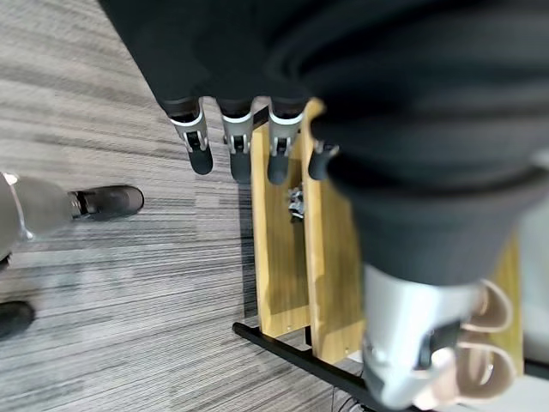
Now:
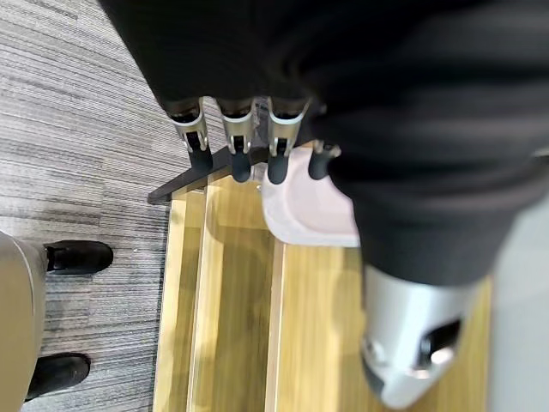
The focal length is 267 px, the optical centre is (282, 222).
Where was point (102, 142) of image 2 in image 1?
hidden
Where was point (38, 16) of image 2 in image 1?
out of view
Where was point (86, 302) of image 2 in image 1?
[194, 222]
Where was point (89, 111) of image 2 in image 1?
hidden
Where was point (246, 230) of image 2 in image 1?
hidden
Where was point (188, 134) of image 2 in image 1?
on the gripper
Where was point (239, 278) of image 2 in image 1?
hidden
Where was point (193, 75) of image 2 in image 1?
on the gripper
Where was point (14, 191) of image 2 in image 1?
[133, 135]
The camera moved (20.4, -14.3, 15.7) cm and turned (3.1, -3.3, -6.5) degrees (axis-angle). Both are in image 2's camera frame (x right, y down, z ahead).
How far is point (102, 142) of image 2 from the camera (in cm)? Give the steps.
Match in image 1: hidden, so can't triangulate
Depth by eye ≈ 54.4 cm
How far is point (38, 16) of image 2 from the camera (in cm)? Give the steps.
Match in image 1: out of view, so can't triangulate
Depth by eye ≈ 49.1 cm
